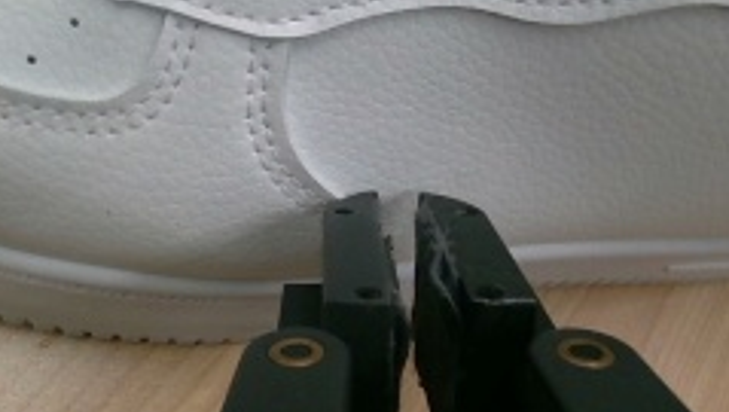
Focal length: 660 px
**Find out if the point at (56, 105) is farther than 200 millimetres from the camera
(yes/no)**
No.

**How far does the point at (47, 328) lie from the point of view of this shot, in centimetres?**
12.0 centimetres.

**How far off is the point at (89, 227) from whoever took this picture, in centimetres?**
9.8 centimetres.

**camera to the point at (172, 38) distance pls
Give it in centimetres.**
8.8 centimetres.

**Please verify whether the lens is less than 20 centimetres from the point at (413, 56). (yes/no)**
Yes.

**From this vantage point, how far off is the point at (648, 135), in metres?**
0.117 metres.

